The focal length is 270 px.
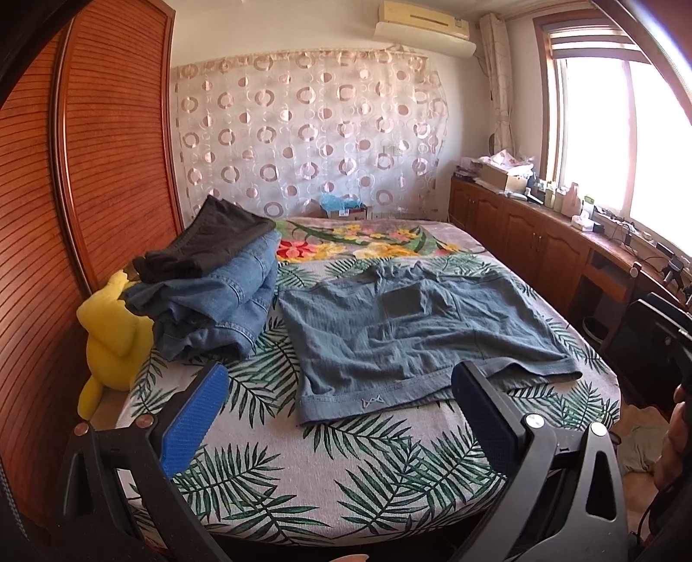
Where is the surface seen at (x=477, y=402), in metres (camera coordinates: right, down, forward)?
(0.049, 0.040, 0.081)

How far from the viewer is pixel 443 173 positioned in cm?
201.7

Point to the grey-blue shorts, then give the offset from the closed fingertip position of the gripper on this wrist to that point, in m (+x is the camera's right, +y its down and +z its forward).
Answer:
[414,337], offset (0.096, 0.025, 0.199)

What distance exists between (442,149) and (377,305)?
2.116m

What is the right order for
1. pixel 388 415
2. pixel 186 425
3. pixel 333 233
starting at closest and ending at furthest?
1. pixel 186 425
2. pixel 388 415
3. pixel 333 233

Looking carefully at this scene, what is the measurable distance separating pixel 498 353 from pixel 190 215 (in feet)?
7.772

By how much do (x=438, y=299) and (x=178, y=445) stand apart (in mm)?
376

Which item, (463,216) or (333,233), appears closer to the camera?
(333,233)

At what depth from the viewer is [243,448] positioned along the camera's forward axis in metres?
0.205

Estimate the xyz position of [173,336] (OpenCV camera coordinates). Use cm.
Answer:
(-19.3, 5.3, 26.4)

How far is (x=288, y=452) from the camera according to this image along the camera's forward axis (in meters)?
0.206

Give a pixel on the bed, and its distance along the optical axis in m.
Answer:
[389, 466], 0.193 m

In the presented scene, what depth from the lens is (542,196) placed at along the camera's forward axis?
1.375 m

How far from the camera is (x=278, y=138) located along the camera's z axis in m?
1.763

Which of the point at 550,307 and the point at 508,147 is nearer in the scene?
the point at 550,307

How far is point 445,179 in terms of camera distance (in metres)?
2.045

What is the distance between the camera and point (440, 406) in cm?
24.6

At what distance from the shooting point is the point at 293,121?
171.1cm

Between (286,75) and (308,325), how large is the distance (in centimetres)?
206.5
